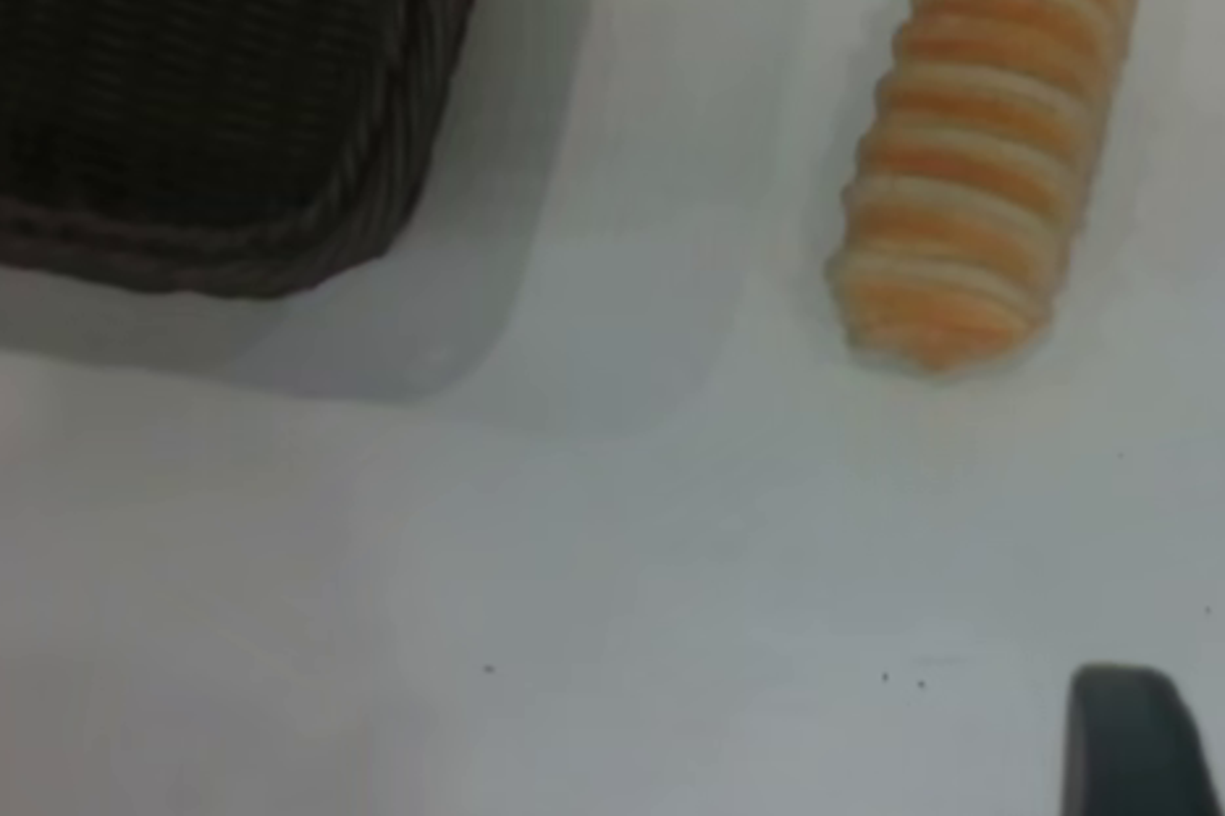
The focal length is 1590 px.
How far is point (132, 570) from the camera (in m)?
0.45
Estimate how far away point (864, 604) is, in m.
0.43
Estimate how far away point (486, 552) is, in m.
0.44
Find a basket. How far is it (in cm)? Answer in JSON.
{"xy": [216, 1], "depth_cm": 47.7}
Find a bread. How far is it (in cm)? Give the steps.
Location: (990, 114)
Edges: (878, 90), (1096, 157)
Size in pixels = sqrt((1096 - 878)**2 + (157 - 90)**2) = 228 px
True size ~ 6.2 cm
Depth = focal length * true size / size in pixels = 1590 * 6.2 / 228 = 43.2 cm
